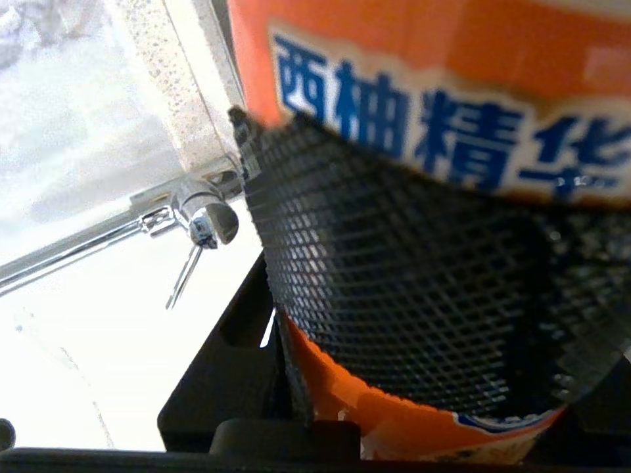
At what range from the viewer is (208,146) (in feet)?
1.56

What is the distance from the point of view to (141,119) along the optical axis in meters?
0.45

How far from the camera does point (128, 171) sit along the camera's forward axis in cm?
46.3

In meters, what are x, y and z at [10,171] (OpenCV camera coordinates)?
(-0.277, -0.059, 0.416)

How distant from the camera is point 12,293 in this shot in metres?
0.43

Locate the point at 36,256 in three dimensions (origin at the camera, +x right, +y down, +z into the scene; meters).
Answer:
(-0.243, 0.018, 0.397)

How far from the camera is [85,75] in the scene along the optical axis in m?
0.41

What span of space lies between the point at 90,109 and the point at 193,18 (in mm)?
135

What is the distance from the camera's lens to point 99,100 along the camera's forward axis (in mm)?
427

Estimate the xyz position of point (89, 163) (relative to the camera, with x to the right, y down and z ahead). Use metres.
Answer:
(-0.222, -0.072, 0.445)

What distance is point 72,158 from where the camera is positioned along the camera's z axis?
0.43m

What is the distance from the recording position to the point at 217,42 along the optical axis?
37.3 cm

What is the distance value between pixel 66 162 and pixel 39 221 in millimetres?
63

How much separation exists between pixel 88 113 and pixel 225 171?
136mm

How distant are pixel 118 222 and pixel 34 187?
9.1cm

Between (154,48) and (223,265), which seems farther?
(223,265)

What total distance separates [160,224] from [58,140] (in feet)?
0.40

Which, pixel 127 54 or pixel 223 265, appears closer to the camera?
pixel 127 54

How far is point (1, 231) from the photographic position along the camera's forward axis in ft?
1.40
